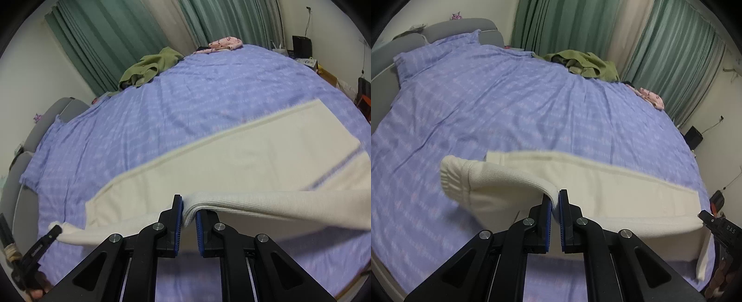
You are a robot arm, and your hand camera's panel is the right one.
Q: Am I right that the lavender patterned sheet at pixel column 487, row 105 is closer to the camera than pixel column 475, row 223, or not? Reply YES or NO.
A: NO
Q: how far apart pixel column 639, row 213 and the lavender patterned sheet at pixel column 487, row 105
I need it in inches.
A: 23
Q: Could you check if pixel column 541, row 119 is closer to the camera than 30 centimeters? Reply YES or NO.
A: NO
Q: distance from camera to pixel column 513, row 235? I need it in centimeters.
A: 6
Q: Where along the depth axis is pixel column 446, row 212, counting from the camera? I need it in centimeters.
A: 23
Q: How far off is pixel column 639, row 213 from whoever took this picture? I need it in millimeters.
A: 310
